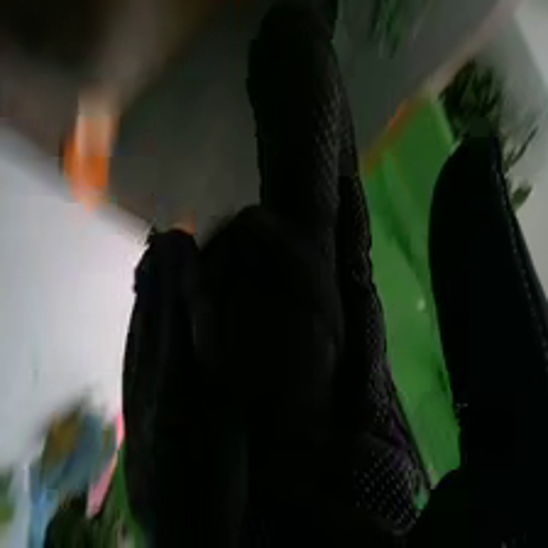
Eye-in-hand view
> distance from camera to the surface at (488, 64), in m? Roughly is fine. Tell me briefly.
2.2 m or so.
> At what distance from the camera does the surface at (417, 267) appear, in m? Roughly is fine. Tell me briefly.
1.4 m or so.
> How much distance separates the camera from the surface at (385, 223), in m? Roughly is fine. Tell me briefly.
Close to 1.4 m.
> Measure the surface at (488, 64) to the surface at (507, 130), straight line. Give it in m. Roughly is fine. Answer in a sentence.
I'd say 0.3 m.
